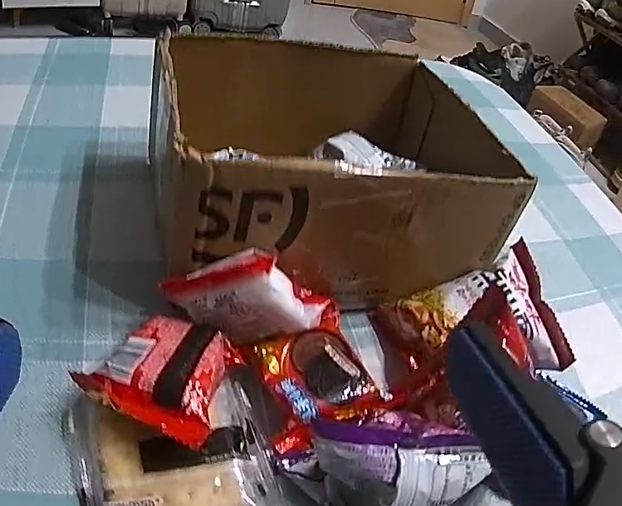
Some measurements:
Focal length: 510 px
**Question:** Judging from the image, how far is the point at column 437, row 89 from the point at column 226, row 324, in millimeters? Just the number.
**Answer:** 229

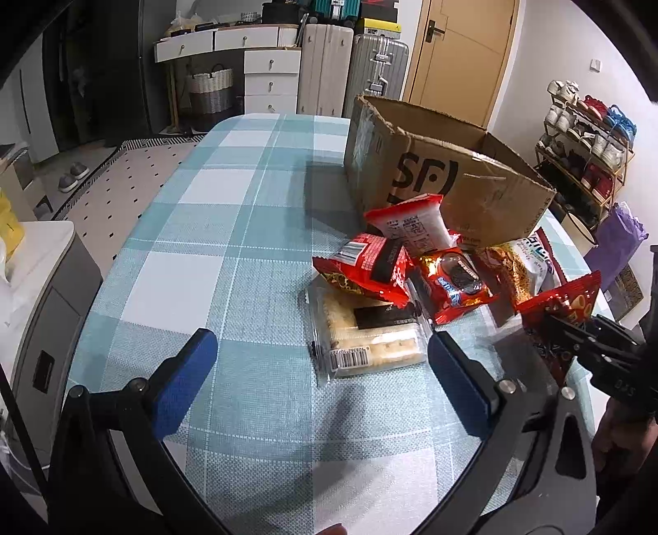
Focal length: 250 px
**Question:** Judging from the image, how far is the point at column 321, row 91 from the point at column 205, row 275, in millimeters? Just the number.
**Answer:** 1577

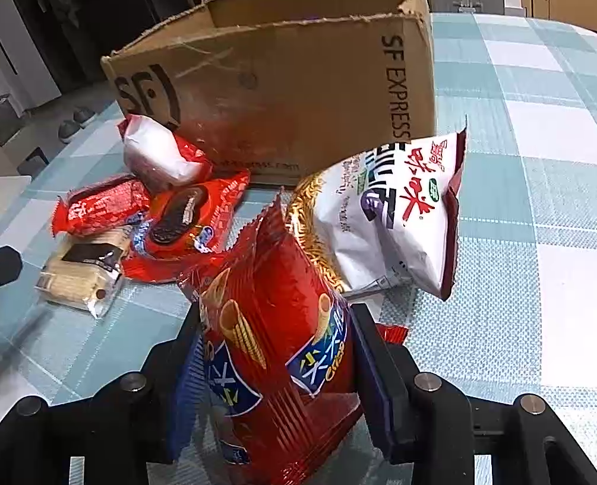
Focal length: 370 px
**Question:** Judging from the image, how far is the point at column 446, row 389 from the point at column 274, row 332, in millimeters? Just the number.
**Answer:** 45

